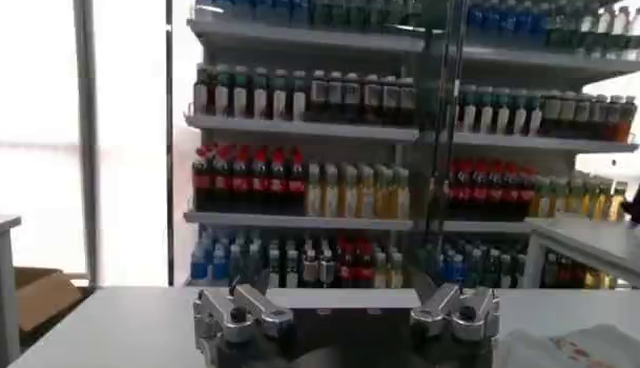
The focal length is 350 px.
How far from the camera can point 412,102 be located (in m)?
1.405

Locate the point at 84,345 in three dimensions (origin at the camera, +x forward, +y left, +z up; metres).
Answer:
(0.407, 0.280, -0.192)

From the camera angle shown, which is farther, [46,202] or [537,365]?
[46,202]

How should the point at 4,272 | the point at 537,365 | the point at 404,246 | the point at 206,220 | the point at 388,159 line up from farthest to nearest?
the point at 388,159
the point at 404,246
the point at 206,220
the point at 4,272
the point at 537,365

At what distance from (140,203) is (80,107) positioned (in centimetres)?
58.0

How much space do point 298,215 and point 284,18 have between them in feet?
2.532

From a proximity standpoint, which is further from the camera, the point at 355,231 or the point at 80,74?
the point at 80,74

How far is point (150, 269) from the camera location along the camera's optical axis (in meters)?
2.006

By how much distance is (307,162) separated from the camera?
1.697 m

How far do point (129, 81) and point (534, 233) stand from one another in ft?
6.690

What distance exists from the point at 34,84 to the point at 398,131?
6.187 ft

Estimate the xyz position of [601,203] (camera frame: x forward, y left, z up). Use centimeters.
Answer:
(149.5, -123.0, -8.5)

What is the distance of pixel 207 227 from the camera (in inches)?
63.19

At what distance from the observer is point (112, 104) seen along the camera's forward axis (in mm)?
1862

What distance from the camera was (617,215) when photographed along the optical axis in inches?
58.60

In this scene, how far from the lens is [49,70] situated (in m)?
1.815

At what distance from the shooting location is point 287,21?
1.372 metres

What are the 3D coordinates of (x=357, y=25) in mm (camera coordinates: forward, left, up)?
(1385, -150, 627)

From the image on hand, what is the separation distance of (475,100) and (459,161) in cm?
27.4

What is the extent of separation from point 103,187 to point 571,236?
2.165 meters

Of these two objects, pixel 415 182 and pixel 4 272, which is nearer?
pixel 4 272

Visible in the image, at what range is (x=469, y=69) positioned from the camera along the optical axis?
1613 mm

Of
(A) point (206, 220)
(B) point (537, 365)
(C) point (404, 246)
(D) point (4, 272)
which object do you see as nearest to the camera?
(B) point (537, 365)
